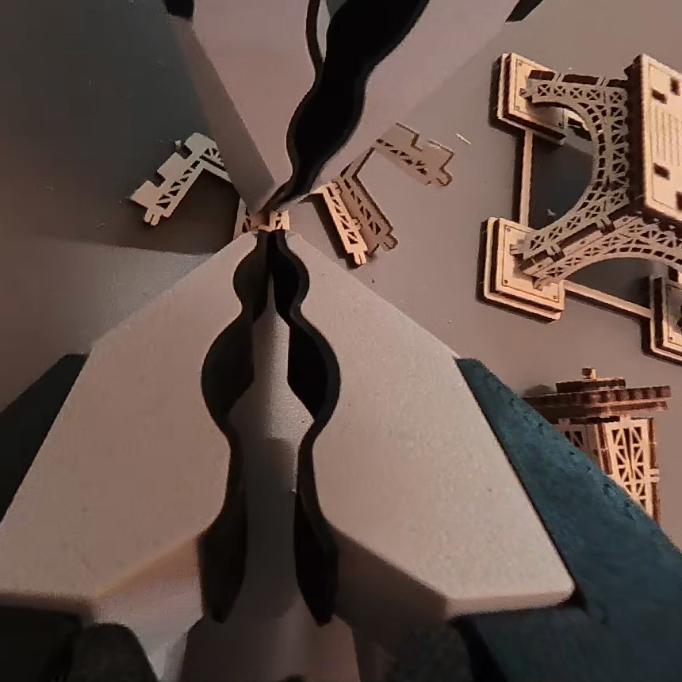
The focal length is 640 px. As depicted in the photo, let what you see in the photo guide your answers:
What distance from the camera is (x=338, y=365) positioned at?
0.310ft

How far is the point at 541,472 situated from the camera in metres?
0.081

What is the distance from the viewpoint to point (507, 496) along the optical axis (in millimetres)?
78

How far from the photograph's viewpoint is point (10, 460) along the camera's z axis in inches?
2.95

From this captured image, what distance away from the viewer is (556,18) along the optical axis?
0.223 m

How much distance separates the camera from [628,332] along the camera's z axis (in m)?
0.203

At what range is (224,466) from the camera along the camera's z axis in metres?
0.078

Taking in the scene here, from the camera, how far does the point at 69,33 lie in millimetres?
146

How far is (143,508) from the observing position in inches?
2.82
